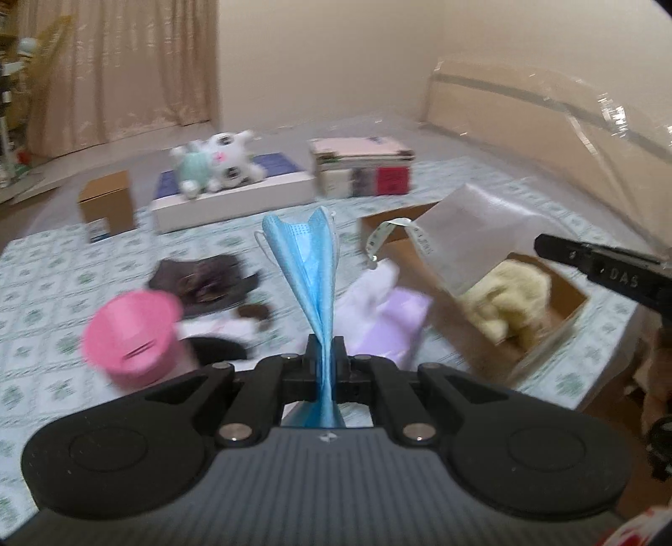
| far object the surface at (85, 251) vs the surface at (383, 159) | The surface at (383, 159) |
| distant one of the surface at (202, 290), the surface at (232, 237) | The surface at (232, 237) |
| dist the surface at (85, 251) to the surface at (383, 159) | 0.70 m |
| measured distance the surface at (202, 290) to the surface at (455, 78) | 1.75 m |
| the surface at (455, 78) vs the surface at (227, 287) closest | The surface at (227, 287) |
